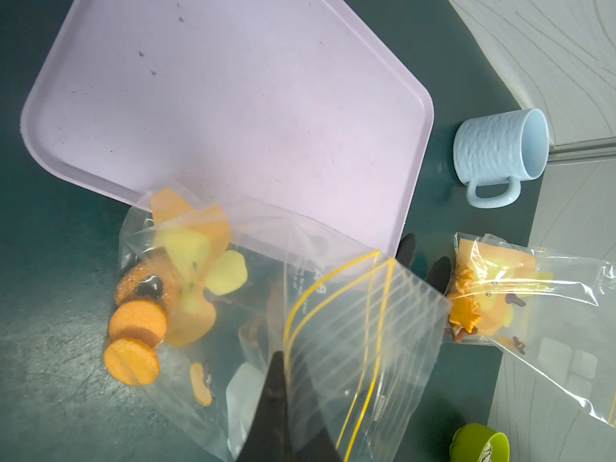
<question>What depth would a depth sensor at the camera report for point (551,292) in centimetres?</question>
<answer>Point (551,292) sits about 39.5 cm away.</answer>
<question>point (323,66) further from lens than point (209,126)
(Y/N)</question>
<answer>Y</answer>
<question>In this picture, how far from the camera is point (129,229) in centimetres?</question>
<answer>19.4 cm or so.</answer>
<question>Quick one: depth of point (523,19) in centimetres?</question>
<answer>41.3 cm, roughly.</answer>
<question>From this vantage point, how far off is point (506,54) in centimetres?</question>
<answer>Maybe 47.4 cm.</answer>
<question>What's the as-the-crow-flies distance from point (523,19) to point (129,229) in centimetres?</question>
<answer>59.4 cm or so.</answer>
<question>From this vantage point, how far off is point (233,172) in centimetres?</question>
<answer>Roughly 23.9 cm from the viewpoint.</answer>
